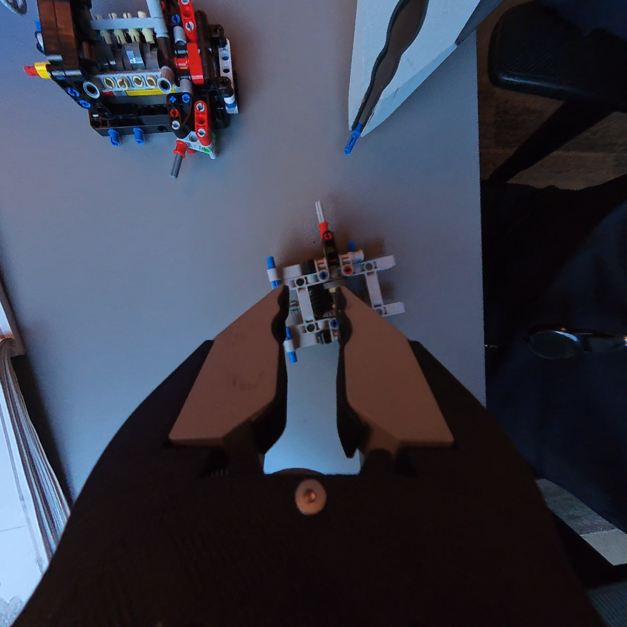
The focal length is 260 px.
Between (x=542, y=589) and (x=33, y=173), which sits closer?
(x=542, y=589)

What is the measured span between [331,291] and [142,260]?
0.13 metres

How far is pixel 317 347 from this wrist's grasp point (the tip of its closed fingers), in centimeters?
6.3

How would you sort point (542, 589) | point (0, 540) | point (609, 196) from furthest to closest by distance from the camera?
point (609, 196) > point (0, 540) > point (542, 589)

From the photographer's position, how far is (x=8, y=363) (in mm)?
164

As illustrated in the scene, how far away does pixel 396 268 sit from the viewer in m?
0.21

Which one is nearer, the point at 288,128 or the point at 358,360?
the point at 358,360

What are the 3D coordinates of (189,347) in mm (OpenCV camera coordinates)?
(-89, 24, 189)

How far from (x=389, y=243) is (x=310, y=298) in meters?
0.08

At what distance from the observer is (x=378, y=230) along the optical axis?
204 mm

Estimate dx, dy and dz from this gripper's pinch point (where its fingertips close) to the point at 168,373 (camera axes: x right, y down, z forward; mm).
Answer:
(-103, 57, 35)

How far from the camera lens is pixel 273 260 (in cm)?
17.6

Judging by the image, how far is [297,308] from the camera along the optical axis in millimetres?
183

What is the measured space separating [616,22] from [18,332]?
21.24 inches

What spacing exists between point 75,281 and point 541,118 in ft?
4.75

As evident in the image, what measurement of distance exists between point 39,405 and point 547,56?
50.9cm

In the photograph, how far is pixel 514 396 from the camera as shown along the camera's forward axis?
26.5 cm

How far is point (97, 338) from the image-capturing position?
181 millimetres

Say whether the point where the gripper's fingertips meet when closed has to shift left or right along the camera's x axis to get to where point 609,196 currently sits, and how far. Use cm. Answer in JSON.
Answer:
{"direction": "right", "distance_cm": 26.5}

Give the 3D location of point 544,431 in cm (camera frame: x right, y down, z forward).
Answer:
(22.3, 11.4, 25.4)

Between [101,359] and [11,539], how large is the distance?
0.12 m

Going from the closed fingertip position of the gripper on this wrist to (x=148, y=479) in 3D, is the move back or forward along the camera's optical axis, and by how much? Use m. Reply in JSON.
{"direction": "back", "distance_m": 0.096}

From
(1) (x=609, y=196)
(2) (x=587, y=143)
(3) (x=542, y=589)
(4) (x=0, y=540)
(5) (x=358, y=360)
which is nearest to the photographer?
(3) (x=542, y=589)

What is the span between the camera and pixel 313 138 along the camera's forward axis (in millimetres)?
198

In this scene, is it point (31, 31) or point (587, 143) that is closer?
point (31, 31)

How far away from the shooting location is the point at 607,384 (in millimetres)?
207

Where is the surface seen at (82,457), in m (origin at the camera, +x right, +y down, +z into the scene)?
(-0.159, 0.099, 0.181)
